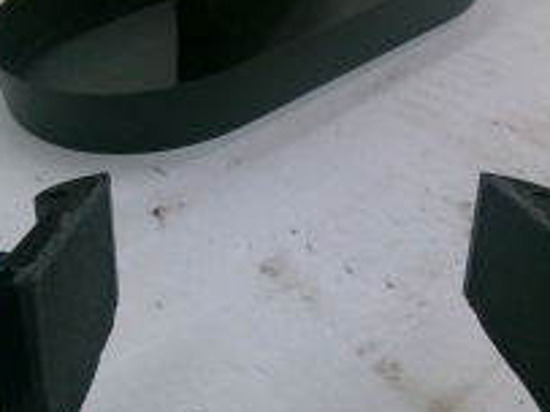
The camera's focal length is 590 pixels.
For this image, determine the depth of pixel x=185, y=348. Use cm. about 17.9 cm
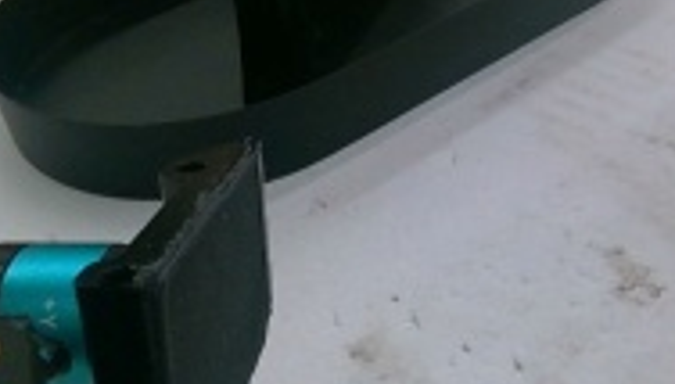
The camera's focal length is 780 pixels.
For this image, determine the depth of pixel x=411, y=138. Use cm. about 26.7 cm
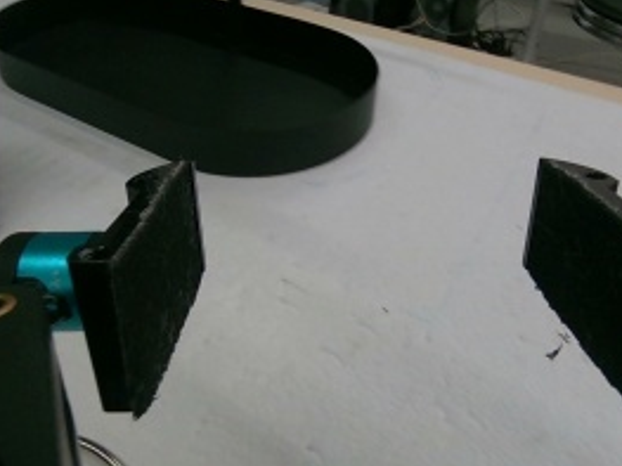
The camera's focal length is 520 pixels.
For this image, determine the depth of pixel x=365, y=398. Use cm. about 18.4 cm
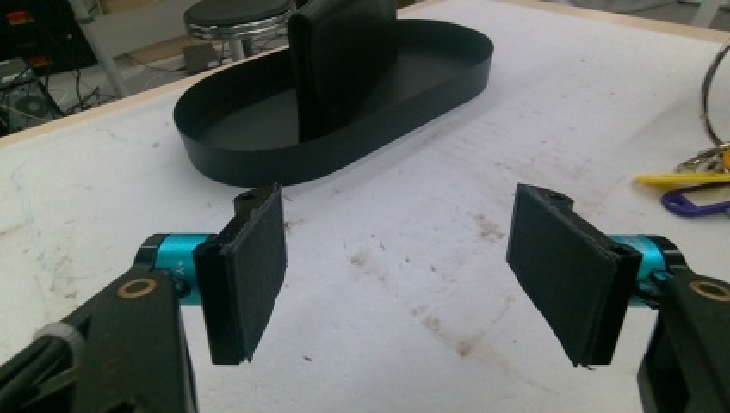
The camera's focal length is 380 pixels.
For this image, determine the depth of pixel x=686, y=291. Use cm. about 6.6 cm
